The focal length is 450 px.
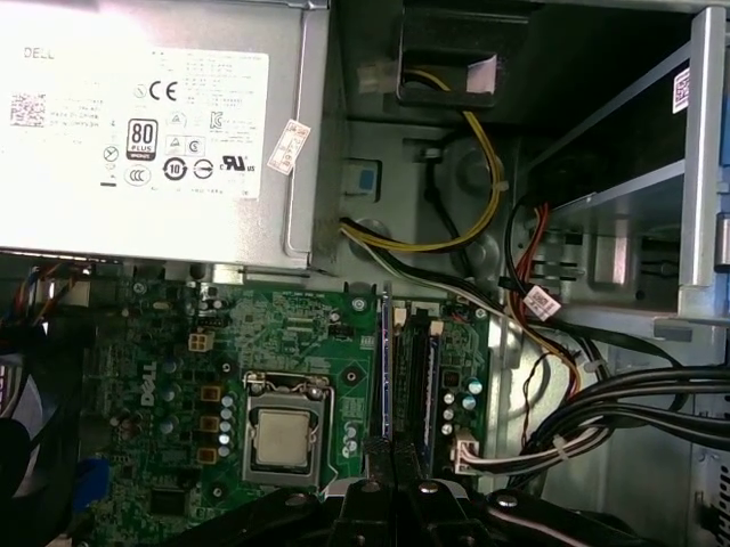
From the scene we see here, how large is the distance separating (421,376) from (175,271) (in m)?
0.162

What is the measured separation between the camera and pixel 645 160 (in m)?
0.157

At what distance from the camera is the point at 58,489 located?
21.1 centimetres

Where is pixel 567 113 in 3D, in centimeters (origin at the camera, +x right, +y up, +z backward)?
(10.3, 8.3, -22.5)

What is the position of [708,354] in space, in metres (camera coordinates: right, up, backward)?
(0.178, -0.040, -0.231)

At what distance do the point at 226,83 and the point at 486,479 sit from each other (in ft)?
0.748

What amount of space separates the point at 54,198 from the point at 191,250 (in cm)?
4.3

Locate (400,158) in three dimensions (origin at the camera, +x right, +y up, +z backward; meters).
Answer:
(0.024, 0.074, -0.282)

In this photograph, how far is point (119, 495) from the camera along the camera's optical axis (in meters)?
0.268

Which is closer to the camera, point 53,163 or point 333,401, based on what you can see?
point 53,163

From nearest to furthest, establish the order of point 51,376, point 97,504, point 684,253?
point 684,253 < point 51,376 < point 97,504

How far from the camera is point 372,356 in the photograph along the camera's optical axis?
0.269 meters

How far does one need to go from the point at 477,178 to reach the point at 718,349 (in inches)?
6.20

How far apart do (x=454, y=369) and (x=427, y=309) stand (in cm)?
3.9

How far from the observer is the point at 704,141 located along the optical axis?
0.123 metres

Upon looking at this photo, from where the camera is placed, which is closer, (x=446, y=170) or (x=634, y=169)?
(x=634, y=169)

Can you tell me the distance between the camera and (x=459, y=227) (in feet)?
0.919

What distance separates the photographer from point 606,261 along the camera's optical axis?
0.277 meters

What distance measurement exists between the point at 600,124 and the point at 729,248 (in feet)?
0.290

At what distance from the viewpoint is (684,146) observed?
0.437ft

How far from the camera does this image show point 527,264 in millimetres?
234

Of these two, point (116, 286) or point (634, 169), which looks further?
point (116, 286)

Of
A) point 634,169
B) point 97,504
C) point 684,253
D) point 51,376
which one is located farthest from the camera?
point 97,504
